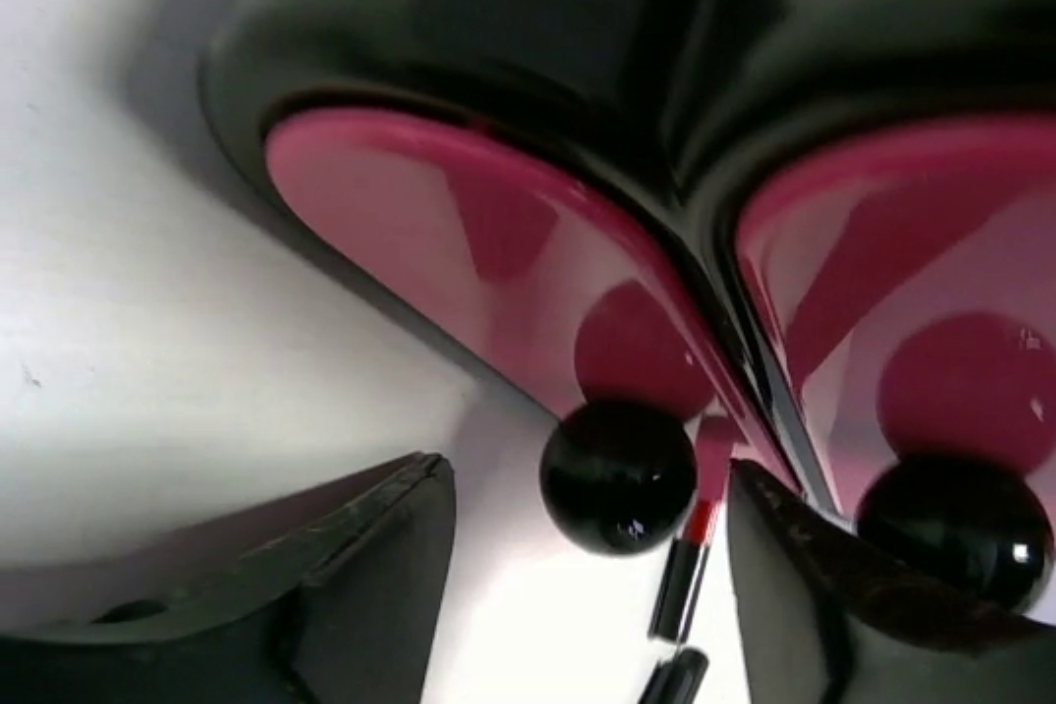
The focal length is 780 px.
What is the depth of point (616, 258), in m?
0.083
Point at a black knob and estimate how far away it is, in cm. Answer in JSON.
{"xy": [618, 472], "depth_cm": 13.5}
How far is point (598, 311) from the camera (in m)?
0.101
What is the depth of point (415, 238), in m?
0.095
